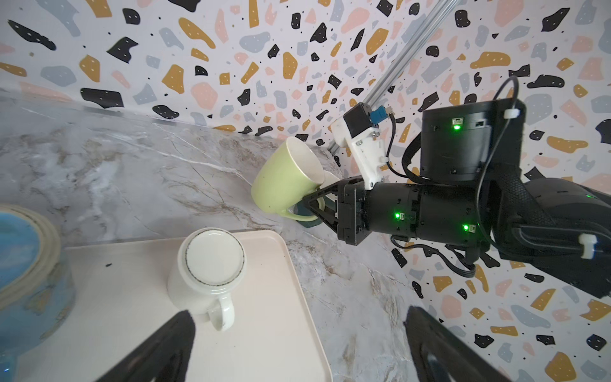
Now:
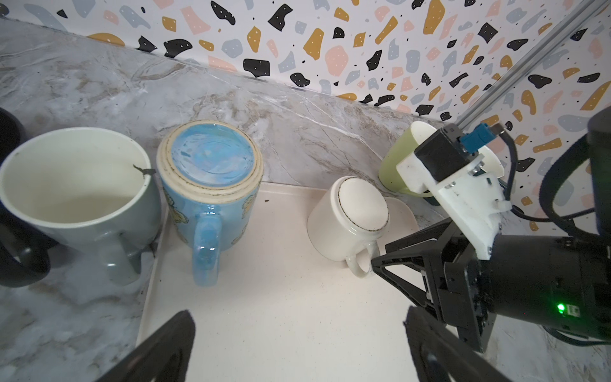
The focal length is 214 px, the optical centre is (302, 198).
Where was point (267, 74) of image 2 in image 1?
[120, 105]
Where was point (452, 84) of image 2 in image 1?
[318, 118]
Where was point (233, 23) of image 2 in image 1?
[53, 48]
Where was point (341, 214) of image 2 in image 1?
[188, 275]
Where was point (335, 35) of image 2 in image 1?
[197, 73]
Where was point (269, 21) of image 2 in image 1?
[109, 52]
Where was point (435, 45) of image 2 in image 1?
[297, 88]
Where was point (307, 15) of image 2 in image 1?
[159, 51]
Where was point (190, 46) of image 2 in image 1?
out of view
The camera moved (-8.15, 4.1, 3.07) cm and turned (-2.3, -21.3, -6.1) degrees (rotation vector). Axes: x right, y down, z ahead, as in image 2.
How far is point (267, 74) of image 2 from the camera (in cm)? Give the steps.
In image 1: (120, 105)
Lens distortion: small, but non-square pixels can throw off triangulation
Estimated depth ~ 46.8 cm
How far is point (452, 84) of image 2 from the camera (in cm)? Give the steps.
In image 1: (318, 118)
Lens distortion: small, but non-square pixels can throw off triangulation
Estimated depth ~ 58.4 cm
